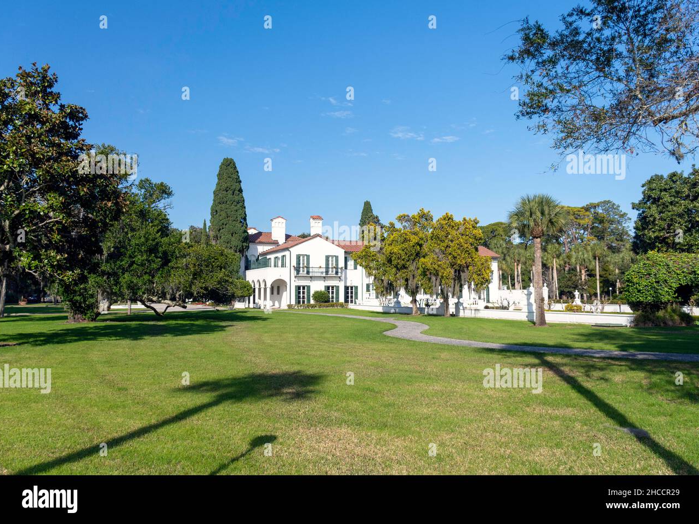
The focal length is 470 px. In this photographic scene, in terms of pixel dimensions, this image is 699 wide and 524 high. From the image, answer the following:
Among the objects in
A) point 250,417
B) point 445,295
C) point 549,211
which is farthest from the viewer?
point 445,295

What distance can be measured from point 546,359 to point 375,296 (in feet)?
129

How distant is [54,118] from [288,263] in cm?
3738

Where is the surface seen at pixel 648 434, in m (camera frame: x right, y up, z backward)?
(4.34, -2.51, -6.86)

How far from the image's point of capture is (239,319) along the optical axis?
35336 millimetres

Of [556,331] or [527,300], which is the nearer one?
[556,331]

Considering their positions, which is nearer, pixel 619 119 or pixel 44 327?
pixel 619 119

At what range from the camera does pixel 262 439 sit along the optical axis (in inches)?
256

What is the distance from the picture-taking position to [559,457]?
5855mm

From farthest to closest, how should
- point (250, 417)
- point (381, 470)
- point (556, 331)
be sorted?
point (556, 331) > point (250, 417) > point (381, 470)

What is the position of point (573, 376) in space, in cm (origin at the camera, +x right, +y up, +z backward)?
(547, -279, -1152)

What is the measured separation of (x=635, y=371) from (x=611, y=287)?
6538 cm

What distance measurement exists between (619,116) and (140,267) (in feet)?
86.3

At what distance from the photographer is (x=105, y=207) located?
18387 mm

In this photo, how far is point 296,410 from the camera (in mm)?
8096

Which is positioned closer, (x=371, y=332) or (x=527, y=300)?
(x=371, y=332)

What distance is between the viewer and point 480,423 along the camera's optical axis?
742 cm

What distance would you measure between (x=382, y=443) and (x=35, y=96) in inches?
738

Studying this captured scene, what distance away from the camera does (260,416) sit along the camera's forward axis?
25.4 ft

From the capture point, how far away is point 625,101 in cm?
974

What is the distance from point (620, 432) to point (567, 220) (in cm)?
2673

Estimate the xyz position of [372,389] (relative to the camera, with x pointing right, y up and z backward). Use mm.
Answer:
(484, -2681, -9944)

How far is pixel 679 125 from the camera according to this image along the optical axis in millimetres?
9130
